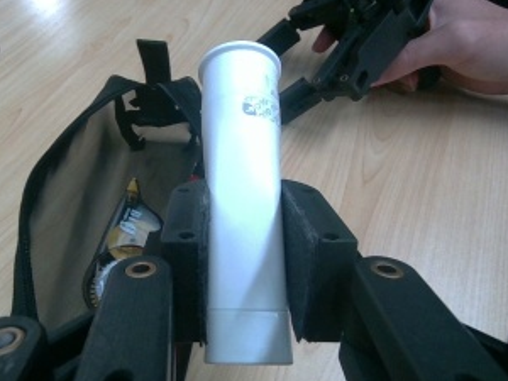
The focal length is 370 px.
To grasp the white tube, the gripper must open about 2 cm.
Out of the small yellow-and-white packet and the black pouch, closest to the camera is the black pouch.
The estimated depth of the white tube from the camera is 10 cm.
